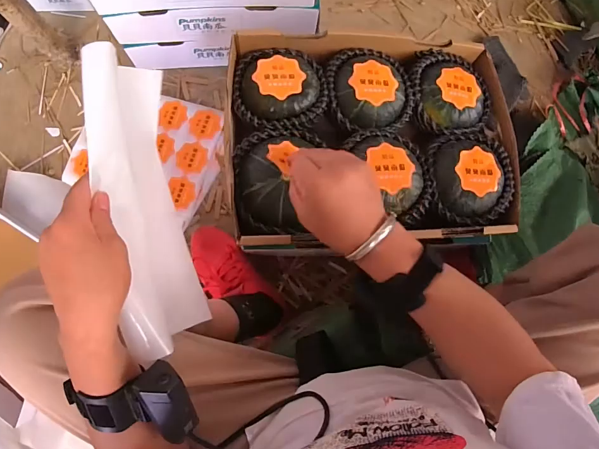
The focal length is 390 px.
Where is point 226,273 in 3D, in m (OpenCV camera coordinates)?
(-0.114, 0.077, 0.601)

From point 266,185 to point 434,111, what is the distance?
9.42 inches

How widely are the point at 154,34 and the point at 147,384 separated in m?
0.580

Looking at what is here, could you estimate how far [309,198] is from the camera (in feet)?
1.069

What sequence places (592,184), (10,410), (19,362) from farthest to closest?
(592,184)
(10,410)
(19,362)

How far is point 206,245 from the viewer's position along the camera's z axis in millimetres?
612

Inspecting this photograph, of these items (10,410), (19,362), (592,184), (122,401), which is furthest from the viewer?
(592,184)

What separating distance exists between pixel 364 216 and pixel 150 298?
0.195 m

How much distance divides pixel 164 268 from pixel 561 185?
73.5 cm

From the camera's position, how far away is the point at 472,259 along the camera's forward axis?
0.603 metres

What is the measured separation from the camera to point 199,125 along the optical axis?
2.232ft

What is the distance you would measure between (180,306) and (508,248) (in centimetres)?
54.3

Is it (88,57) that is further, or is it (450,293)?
(450,293)

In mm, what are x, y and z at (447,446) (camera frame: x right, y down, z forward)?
(101, 148, 216)

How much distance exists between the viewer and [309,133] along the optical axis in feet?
1.491

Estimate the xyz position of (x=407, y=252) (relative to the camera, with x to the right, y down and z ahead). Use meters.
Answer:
(0.094, 0.024, 0.328)

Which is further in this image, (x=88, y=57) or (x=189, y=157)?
(x=189, y=157)

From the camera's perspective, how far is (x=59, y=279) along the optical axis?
22.3cm

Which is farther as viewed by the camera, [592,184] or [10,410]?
[592,184]

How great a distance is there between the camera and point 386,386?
0.335 m

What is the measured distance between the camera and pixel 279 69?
439 millimetres

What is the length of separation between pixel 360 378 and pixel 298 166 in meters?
0.215

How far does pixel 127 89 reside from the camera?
0.987 ft
